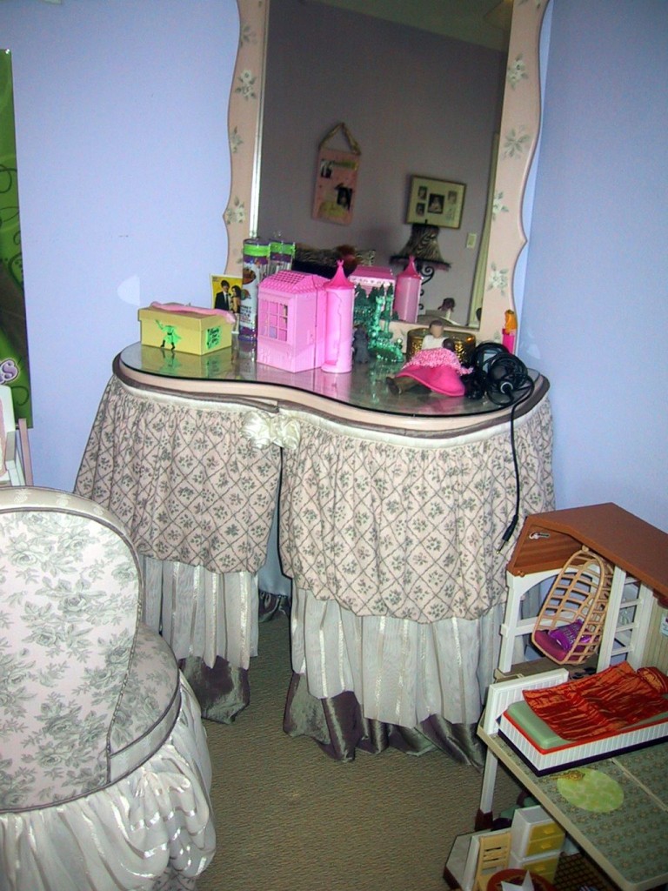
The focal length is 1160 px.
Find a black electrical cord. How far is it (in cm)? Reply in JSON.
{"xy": [513, 448], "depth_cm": 232.7}
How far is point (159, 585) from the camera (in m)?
2.611
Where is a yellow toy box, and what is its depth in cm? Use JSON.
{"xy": [185, 328], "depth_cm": 257.2}
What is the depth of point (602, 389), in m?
2.403
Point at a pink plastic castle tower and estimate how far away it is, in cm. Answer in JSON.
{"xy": [291, 321], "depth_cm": 244.3}
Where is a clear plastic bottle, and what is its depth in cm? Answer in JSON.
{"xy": [251, 285], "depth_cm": 259.9}
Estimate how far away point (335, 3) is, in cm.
254.6
